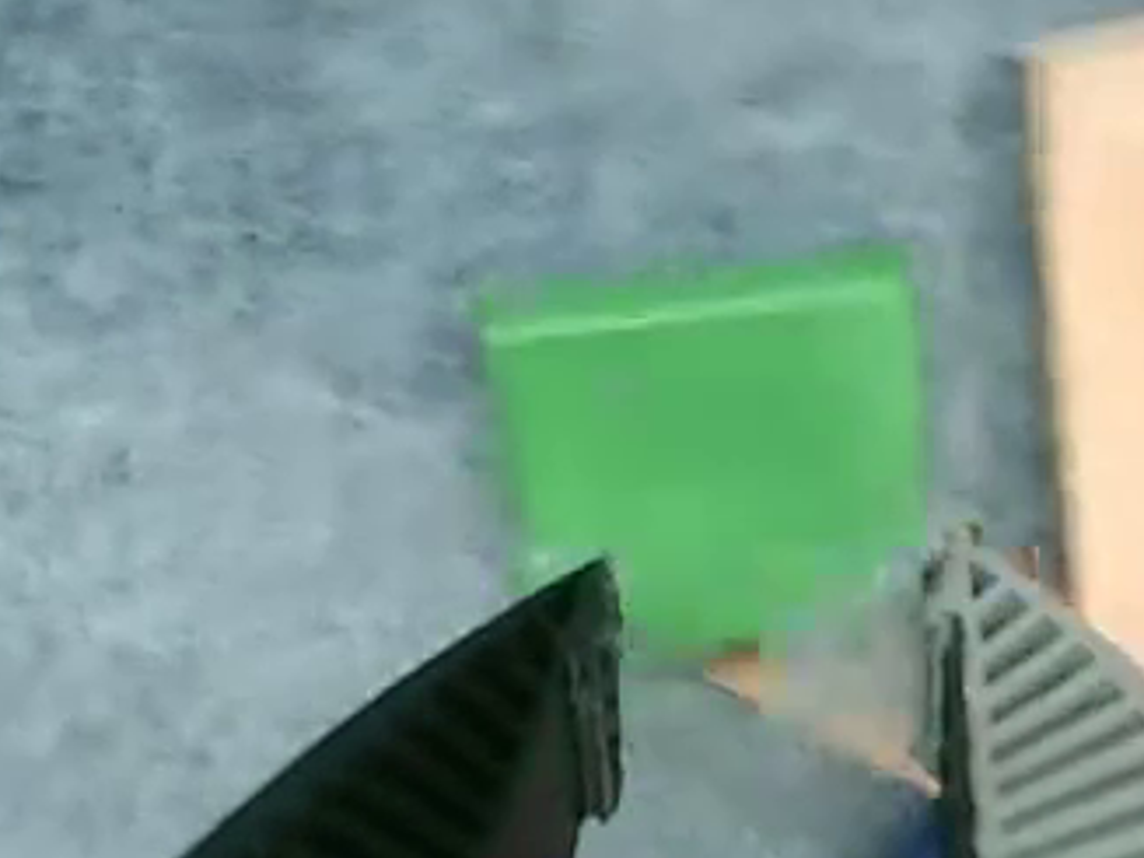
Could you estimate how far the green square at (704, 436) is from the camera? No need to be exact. Around 5 inches.
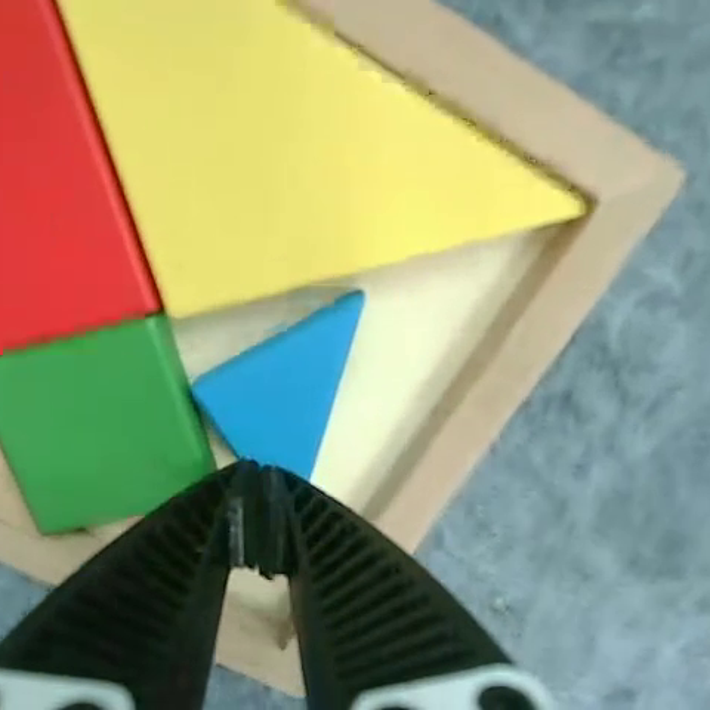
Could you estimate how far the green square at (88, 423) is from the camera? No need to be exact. Around 5 inches.
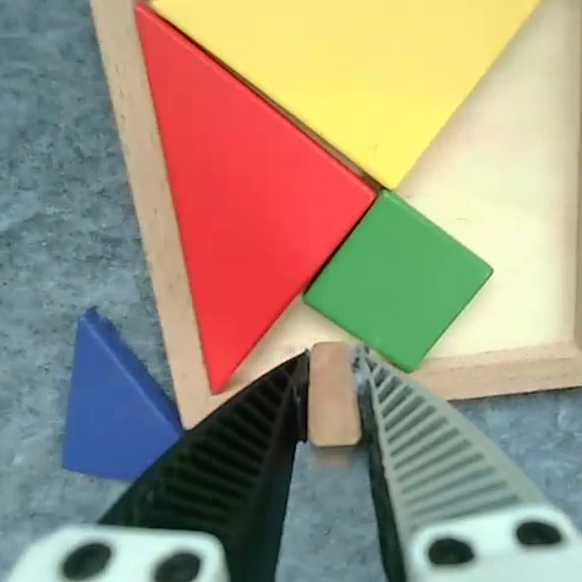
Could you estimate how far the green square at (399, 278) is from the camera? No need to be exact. Around 6 inches.
